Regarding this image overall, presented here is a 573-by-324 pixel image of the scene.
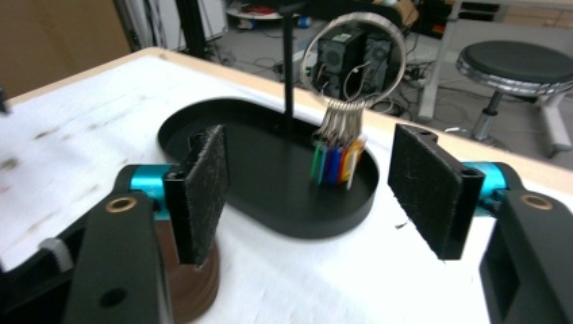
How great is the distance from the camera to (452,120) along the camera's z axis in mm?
1548

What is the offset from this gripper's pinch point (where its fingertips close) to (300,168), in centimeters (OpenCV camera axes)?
(0.9, 0.1, 25.5)

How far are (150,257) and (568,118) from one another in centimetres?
206.1

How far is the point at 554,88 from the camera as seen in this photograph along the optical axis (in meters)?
0.79

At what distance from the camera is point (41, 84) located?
5.177 feet

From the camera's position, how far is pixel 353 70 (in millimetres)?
1632

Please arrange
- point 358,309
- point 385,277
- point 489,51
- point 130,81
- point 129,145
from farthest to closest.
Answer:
point 489,51
point 130,81
point 129,145
point 385,277
point 358,309

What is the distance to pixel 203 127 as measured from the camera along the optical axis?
438 millimetres

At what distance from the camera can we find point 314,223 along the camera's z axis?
0.883ft

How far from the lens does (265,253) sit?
280mm

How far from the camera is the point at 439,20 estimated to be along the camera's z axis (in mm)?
2367

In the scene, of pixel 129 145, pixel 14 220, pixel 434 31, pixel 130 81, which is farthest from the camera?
pixel 434 31

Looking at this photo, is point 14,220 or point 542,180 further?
point 542,180

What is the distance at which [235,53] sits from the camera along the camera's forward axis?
2.35m

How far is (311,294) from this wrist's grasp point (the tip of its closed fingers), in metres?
0.17

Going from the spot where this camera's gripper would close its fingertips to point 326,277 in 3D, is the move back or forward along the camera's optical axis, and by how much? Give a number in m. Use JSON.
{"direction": "forward", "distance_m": 0.148}

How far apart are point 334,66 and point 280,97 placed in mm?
1182

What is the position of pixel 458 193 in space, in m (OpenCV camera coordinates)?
(0.043, 0.008, 0.073)

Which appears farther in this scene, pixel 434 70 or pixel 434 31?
pixel 434 31

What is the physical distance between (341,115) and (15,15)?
1.86m

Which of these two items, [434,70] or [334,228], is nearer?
[334,228]

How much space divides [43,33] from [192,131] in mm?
1653

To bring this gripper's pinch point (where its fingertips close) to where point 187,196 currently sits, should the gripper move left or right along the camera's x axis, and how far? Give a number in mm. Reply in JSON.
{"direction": "left", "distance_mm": 34}

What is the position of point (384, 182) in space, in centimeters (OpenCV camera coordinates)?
(11.6, 2.5, 34.6)

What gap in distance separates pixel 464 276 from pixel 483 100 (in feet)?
5.90

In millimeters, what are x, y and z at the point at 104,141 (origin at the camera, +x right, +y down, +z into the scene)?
(-264, -30, 426)

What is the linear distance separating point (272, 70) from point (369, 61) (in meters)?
0.72
